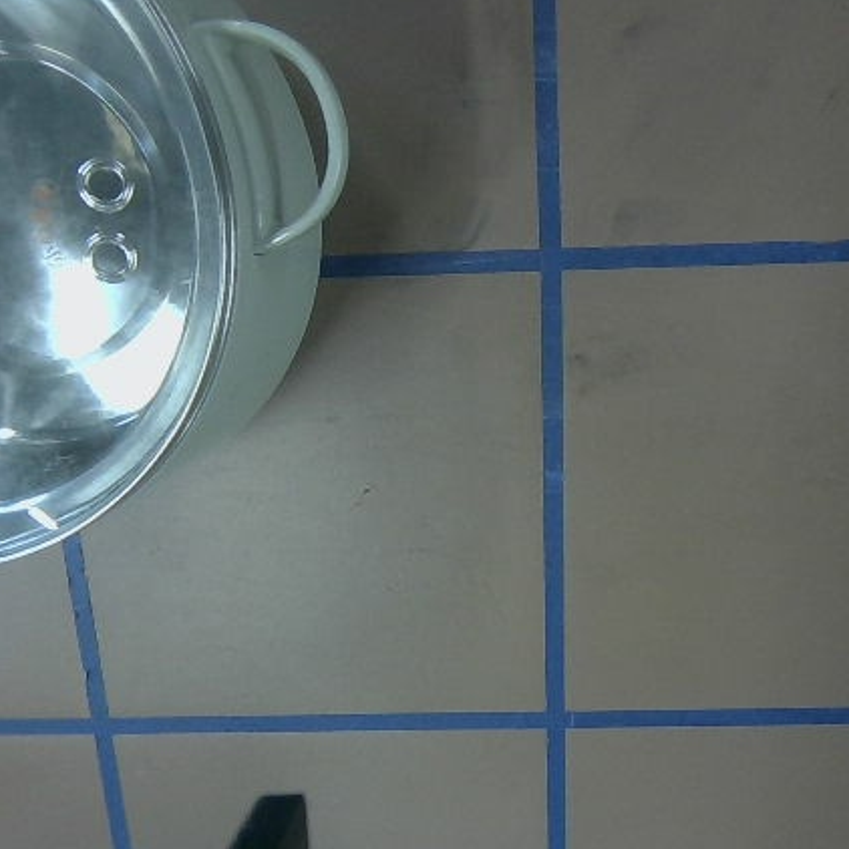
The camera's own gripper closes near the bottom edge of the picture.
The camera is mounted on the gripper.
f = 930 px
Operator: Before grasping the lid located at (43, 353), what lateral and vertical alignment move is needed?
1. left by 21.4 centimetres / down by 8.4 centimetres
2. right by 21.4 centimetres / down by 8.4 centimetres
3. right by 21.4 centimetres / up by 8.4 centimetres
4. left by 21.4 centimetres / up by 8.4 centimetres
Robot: 4
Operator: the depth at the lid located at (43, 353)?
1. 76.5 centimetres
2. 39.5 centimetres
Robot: 2
